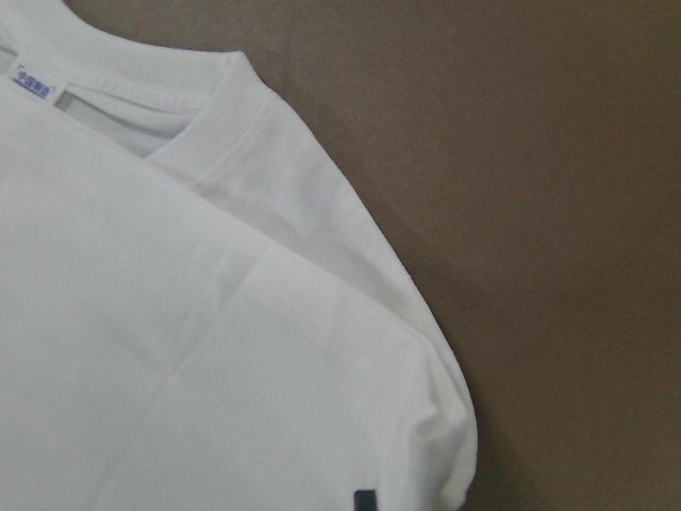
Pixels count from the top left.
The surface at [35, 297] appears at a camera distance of 0.215m.
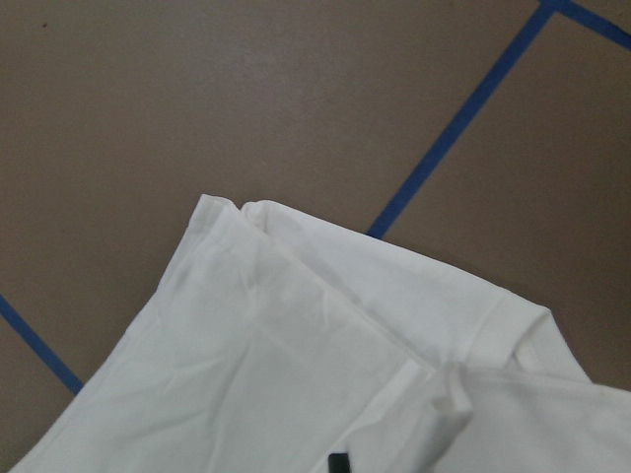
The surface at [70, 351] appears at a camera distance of 0.324m.
